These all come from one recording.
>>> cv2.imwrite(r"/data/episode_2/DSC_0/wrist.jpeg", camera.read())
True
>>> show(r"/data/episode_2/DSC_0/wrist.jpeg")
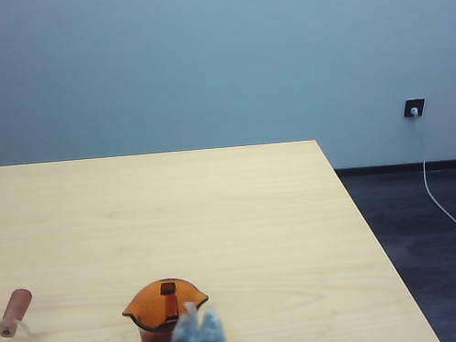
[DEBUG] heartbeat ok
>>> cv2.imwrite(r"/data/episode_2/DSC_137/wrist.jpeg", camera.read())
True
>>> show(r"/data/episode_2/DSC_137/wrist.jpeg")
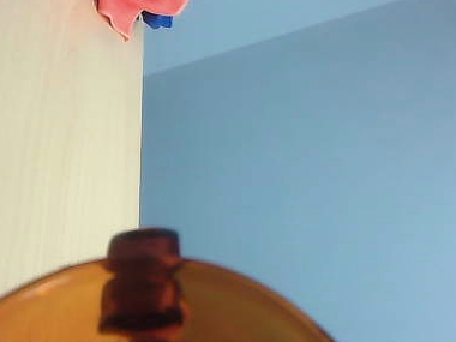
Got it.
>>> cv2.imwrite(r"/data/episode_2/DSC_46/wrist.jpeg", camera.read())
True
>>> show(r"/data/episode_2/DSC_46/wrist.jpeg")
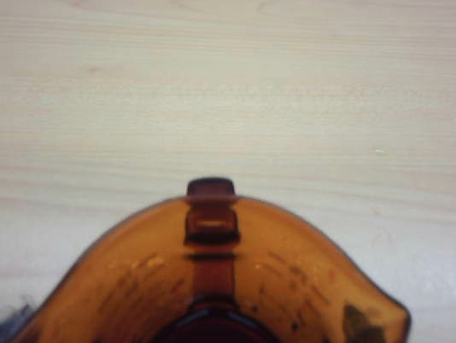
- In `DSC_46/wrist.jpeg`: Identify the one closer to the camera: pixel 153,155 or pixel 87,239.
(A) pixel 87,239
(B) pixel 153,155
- (A) pixel 87,239
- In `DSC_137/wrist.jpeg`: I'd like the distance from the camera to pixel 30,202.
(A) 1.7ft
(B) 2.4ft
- (A) 1.7ft
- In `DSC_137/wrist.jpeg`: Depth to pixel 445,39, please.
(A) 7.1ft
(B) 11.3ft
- (A) 7.1ft
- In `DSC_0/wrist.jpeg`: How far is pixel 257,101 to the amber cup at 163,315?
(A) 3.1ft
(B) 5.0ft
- (B) 5.0ft
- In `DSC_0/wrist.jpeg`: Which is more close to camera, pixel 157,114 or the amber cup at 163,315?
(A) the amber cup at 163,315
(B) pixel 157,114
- (A) the amber cup at 163,315
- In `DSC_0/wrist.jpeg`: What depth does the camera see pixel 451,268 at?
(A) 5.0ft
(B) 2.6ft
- (A) 5.0ft
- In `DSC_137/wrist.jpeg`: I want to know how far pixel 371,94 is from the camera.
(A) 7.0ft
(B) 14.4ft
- (A) 7.0ft
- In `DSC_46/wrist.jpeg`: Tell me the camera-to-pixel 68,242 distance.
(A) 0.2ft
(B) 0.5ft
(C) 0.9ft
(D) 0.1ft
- (B) 0.5ft
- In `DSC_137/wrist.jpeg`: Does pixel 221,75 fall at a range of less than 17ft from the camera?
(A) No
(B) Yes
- (B) Yes
